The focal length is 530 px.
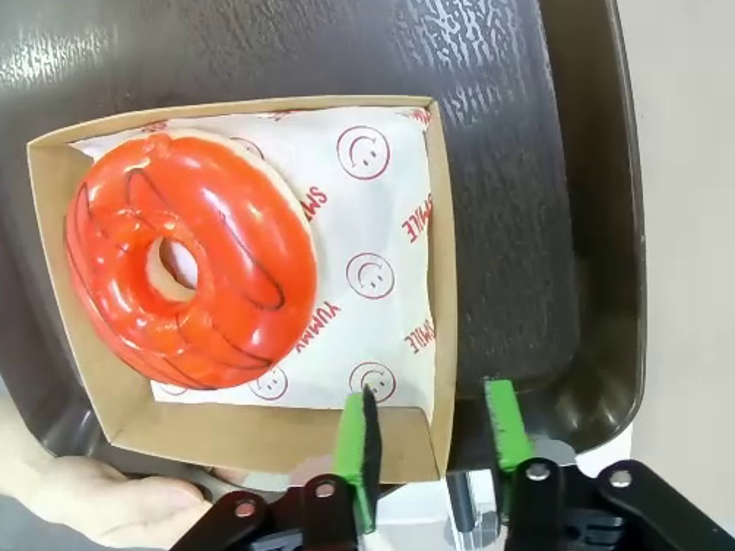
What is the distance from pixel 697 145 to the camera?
348 mm

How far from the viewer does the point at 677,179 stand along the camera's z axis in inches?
14.22

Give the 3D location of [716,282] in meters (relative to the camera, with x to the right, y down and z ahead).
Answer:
(0.299, 0.008, 0.386)

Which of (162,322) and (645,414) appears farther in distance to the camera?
(645,414)

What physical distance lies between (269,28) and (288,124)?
0.050m

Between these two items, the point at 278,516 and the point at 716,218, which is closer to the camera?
the point at 278,516

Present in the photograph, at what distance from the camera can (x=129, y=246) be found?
0.164 m

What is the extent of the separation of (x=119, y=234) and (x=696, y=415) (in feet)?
1.675

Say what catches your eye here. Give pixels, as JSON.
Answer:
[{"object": "red glazed donut", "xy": [187, 265]}, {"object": "brown cardboard box", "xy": [401, 274]}]

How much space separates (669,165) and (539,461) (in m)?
0.341

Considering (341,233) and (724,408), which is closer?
(341,233)

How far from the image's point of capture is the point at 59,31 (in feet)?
0.616

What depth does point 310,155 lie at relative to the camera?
0.161 meters

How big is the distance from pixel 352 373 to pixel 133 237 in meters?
0.092

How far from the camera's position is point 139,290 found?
0.554ft

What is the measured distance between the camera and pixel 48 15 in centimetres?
18.6

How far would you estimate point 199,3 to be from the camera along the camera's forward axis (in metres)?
0.176

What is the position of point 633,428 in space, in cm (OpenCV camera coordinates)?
(25.5, 14.9, 45.1)
